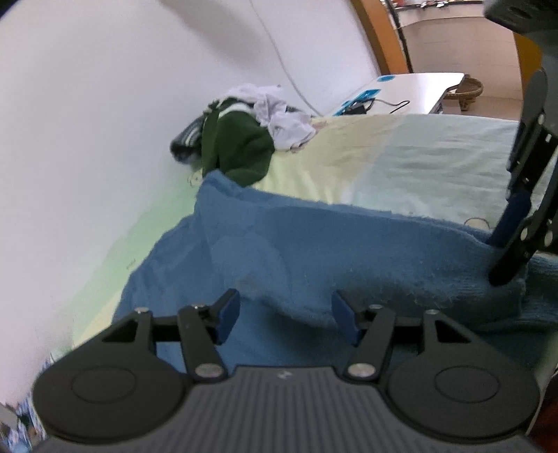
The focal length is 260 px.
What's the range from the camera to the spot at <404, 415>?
4 centimeters
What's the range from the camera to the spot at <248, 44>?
70 centimeters
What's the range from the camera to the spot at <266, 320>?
22 centimeters
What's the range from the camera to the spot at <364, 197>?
30 centimeters
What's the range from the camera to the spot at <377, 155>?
35 centimeters
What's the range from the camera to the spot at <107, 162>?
53 centimeters
